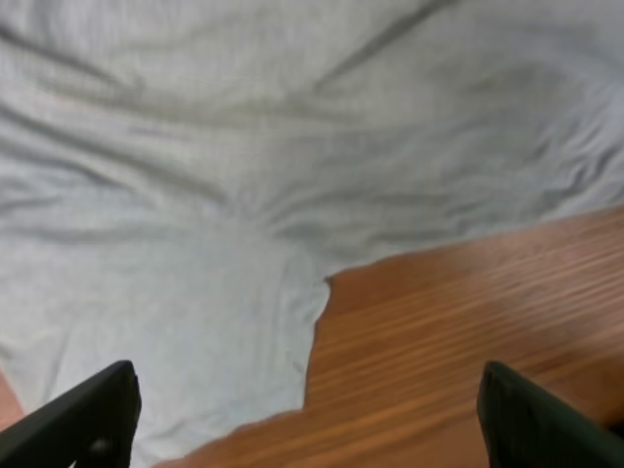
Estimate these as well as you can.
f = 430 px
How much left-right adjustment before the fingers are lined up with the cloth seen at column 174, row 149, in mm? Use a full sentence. The sideways correction needed to align the end effector with the cloth seen at column 174, row 149 is 71 mm left.
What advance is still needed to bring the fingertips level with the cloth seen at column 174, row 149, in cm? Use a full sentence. Looking down the gripper's axis, the fingertips are behind the cloth seen at column 174, row 149 by 14.8 cm.
